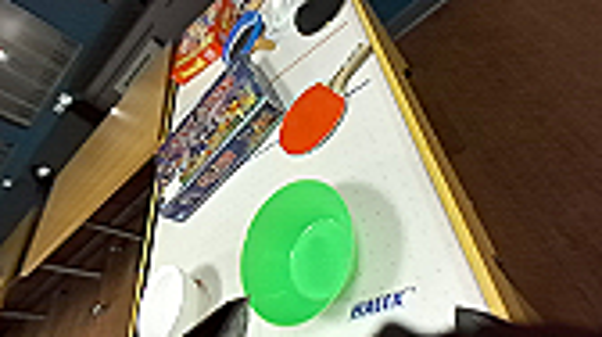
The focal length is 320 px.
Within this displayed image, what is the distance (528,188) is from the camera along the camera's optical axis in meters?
1.032

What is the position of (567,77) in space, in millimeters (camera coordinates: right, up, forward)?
(901, 308, 1089)

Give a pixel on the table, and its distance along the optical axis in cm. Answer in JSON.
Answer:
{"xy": [395, 191], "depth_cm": 45.4}

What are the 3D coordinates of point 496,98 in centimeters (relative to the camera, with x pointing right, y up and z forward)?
(74.1, 26.5, 122.4)

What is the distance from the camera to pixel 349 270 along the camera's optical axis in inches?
15.43

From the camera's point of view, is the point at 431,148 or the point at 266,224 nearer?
the point at 431,148

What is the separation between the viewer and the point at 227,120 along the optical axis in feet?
2.412

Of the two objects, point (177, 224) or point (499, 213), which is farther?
point (499, 213)

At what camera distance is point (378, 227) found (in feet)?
1.469

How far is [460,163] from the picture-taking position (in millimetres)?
1214

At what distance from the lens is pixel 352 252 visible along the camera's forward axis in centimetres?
39.8

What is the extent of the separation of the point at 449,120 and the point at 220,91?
0.949 meters

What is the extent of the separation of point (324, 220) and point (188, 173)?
15.59 inches

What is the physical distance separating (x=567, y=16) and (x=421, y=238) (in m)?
1.292

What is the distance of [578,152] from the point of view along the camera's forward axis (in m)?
0.983

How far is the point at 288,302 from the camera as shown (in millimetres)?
456

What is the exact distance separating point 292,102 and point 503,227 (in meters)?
0.811

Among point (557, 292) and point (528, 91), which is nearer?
point (557, 292)
